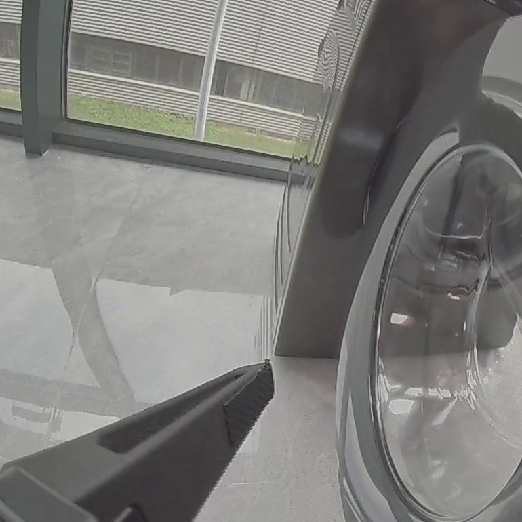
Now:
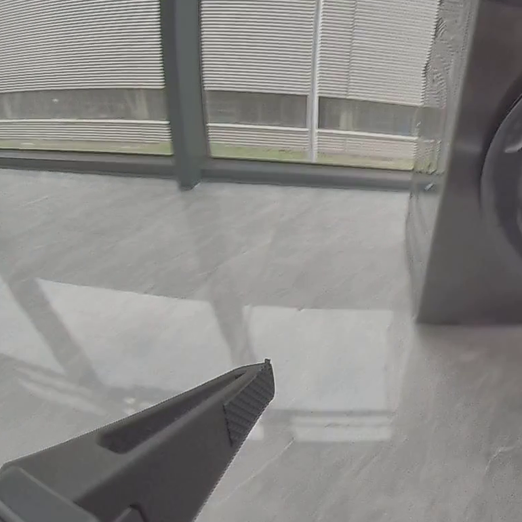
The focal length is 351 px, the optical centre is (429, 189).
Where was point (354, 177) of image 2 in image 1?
[228, 162]
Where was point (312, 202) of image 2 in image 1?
[174, 187]
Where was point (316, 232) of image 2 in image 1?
[171, 226]
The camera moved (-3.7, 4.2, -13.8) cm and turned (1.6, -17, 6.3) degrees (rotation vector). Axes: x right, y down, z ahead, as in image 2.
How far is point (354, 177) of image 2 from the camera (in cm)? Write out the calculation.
Match in image 1: (228, 162)
Lens distortion: too large to triangulate
Depth ≈ 134.7 cm
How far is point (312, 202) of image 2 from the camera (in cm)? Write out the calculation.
Match in image 1: (174, 187)
Lens distortion: too large to triangulate
Depth ≈ 123.3 cm
